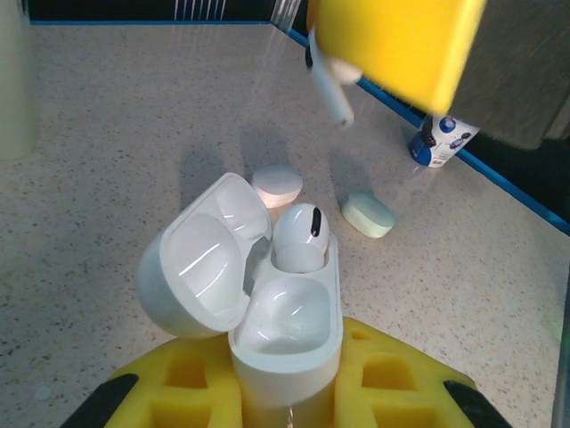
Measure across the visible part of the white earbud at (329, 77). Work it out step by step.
Physical size ≈ 1.1 cm
Edges: (315, 85), (352, 66)
Apparent size = √((352 - 315)² + (85 - 66)²) = 42 px
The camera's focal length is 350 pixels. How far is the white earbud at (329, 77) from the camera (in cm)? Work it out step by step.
Distance = focal length × physical size / apparent size = 350 × 1.1 / 42 = 9.2 cm
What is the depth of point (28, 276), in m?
0.232
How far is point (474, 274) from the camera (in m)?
0.401
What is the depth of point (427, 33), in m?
0.075
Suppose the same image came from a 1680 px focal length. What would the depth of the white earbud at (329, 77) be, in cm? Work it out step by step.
Distance = focal length × physical size / apparent size = 1680 × 1.1 / 42 = 44.0 cm
